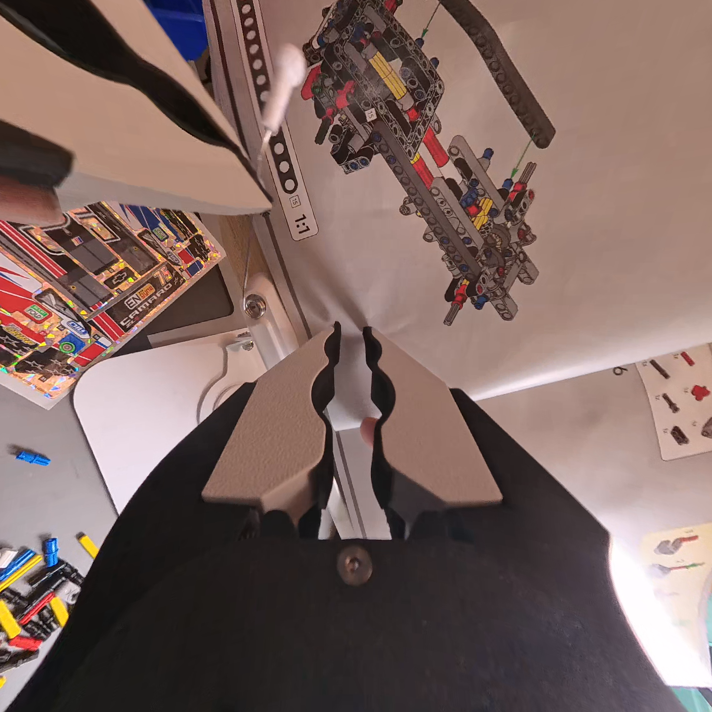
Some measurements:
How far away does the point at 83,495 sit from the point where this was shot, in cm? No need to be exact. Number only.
21

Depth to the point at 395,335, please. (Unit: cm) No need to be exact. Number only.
14

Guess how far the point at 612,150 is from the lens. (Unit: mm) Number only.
113

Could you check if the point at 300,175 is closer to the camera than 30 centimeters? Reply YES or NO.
YES.

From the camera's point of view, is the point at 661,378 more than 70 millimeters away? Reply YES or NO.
YES.

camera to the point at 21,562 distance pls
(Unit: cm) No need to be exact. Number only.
18

